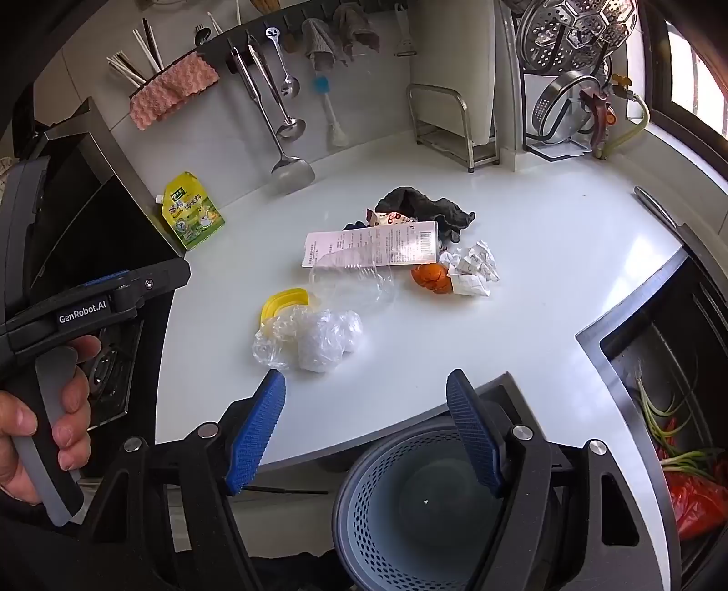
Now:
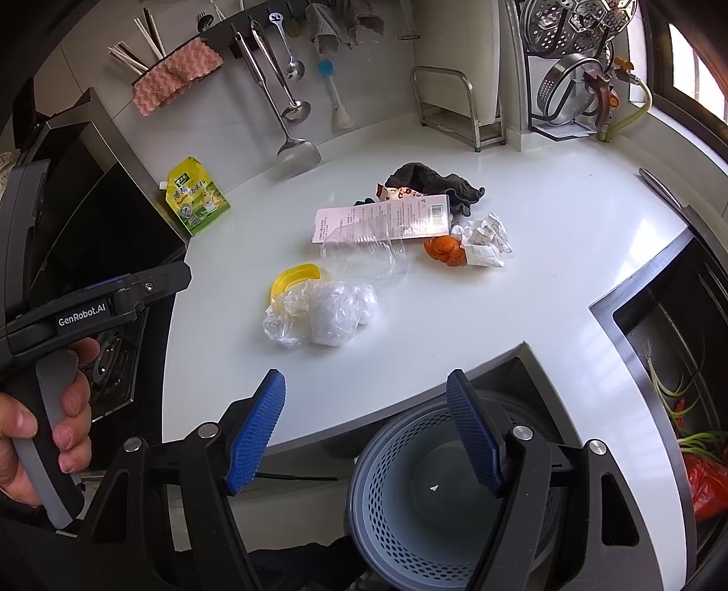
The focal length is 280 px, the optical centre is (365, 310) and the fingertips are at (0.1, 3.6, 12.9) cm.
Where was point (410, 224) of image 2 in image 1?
[398, 250]
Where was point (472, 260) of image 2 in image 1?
[458, 289]
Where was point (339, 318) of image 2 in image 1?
[325, 347]
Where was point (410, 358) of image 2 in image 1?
[394, 386]
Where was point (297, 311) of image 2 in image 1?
[286, 336]
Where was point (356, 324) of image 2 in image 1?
[341, 352]
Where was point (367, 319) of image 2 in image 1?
[352, 348]
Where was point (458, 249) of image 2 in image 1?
[444, 278]
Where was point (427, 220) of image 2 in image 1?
[415, 247]
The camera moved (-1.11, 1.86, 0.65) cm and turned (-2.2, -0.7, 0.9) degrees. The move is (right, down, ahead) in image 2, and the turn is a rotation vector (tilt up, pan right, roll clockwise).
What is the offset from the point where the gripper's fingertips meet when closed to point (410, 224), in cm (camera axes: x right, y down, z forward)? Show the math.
Same point in image 1: (398, 250)
Lens distortion: too large to triangulate
Depth by eye ≈ 33.7 cm
Right of the camera ≈ 5.5 cm
Down from the camera ≈ -10.8 cm
From the fingertips = (right, down, depth) − fingertips = (5.5, -10.8, 33.7) − (0.1, 3.6, 12.9) = (5.4, -14.4, 20.8) cm
Between the fingers? no
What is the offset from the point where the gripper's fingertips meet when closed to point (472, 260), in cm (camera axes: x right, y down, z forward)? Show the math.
Same point in image 1: (458, 289)
Lens distortion: too large to triangulate
Depth by eye ≈ 28.7 cm
Right of the camera ≈ 11.6 cm
Down from the camera ≈ -5.4 cm
From the fingertips = (right, down, depth) − fingertips = (11.6, -5.4, 28.7) − (0.1, 3.6, 12.9) = (11.5, -9.0, 15.8) cm
Between the fingers? no
